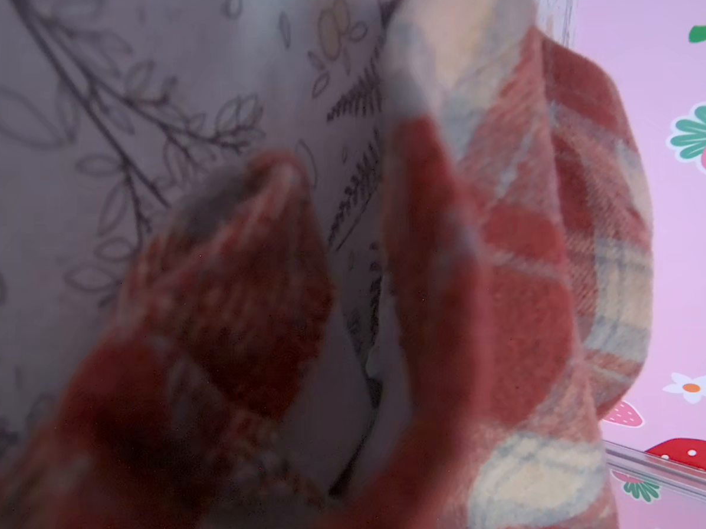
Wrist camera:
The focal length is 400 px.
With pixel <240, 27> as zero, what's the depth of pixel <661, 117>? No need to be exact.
about 14 in
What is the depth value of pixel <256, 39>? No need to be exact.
about 3 in
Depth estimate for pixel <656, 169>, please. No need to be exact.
about 18 in
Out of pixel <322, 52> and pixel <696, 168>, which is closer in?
pixel <322, 52>
